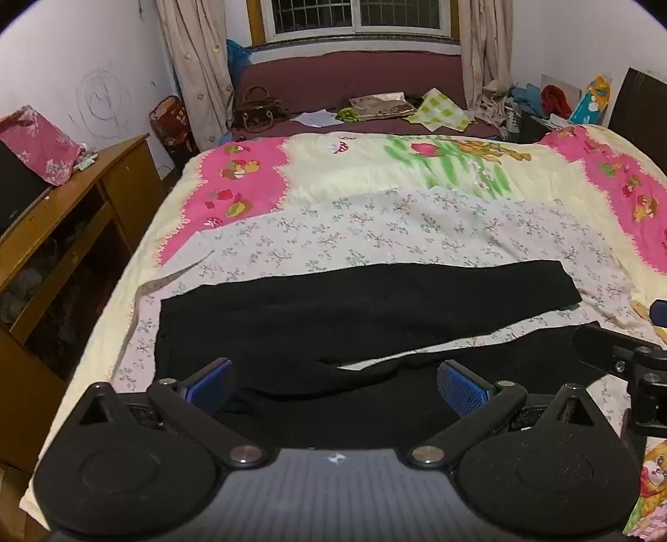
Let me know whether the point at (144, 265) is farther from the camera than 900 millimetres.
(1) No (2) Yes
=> (1)
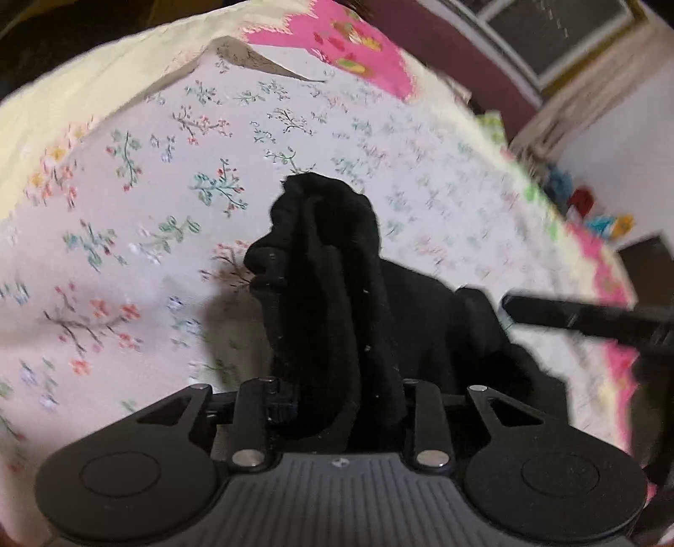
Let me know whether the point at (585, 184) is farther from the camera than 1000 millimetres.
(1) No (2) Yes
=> (2)
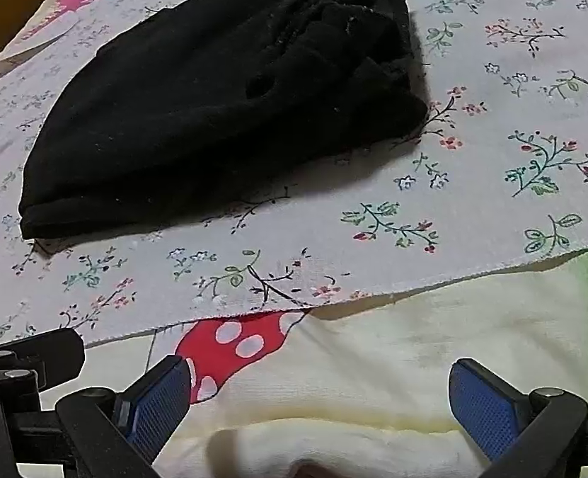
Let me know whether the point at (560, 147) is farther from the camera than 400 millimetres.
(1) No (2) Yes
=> (1)
